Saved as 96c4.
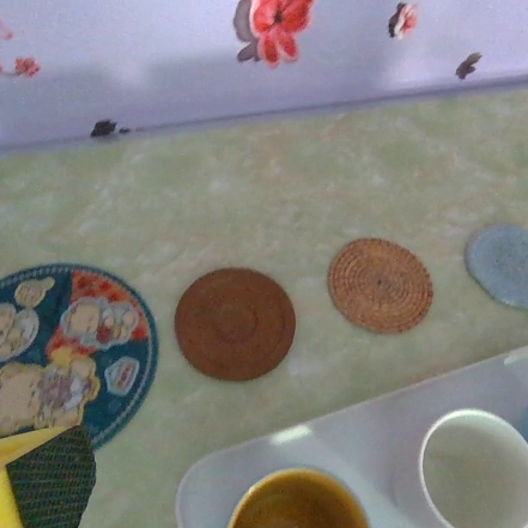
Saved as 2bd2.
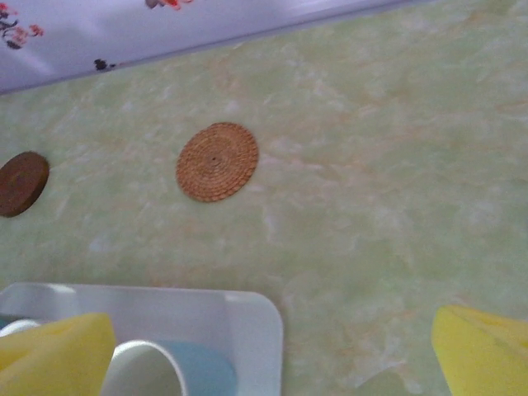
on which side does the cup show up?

left

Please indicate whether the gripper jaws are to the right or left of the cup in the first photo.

left

